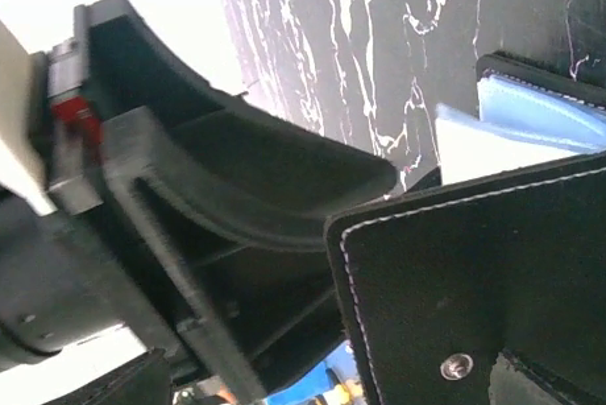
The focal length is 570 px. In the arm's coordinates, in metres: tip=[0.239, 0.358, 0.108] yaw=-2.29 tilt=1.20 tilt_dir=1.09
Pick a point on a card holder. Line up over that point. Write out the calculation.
Card holder: at (493, 264)
Spot straight below the gripper: (602, 237)
Error right in the image ~ 0.009 m, ignoring height (the point only appears left of the landing spot because of the viewpoint)
Error up in the image ~ 0.033 m, ignoring height (the point only appears below the landing spot because of the viewpoint)
Image right, in the arm's axes = (cos(yaw), sin(yaw)) = (cos(-2.29), sin(-2.29)) = (-0.659, -0.752)
Image up, in the arm's axes = (-sin(yaw), cos(yaw)) = (0.752, -0.659)
Move = error right * image right + error up * image up = 0.009 * (-0.659, -0.752) + 0.033 * (0.752, -0.659) = (0.019, -0.029) m
New position = tip + move = (0.239, 0.358) + (0.019, -0.029) = (0.258, 0.329) m
Length of the move = sqrt(0.019**2 + (-0.029)**2) = 0.035 m
Already lined up (within 0.02 m)? 0.035 >= 0.02, so no
